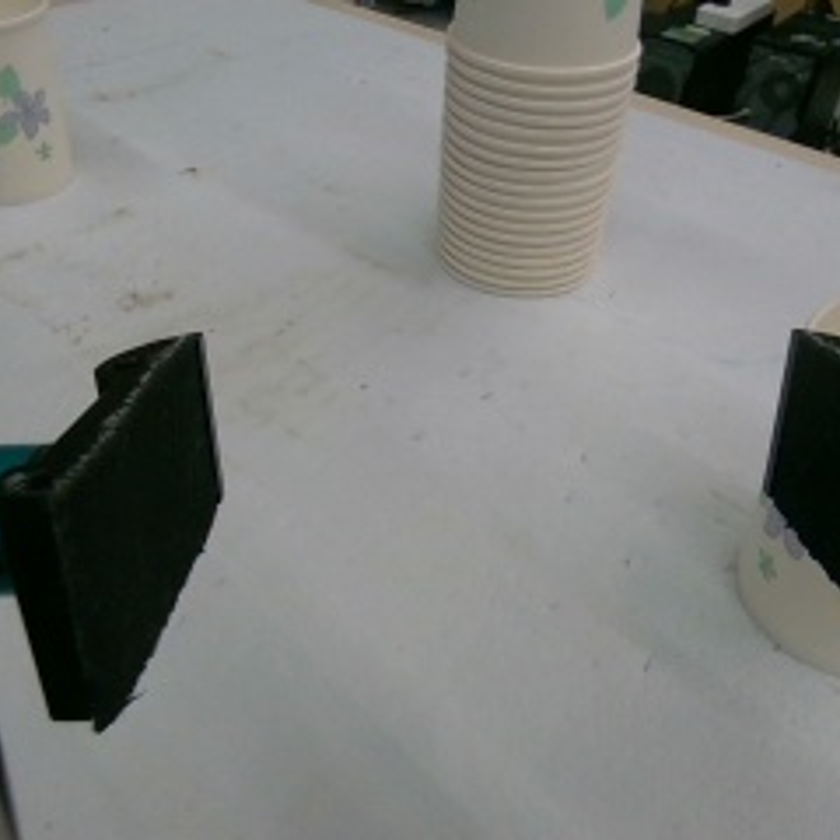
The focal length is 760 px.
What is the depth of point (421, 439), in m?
0.26
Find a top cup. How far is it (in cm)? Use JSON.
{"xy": [554, 40], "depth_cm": 25.1}
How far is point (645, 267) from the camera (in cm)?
34.0
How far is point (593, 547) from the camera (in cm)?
22.8
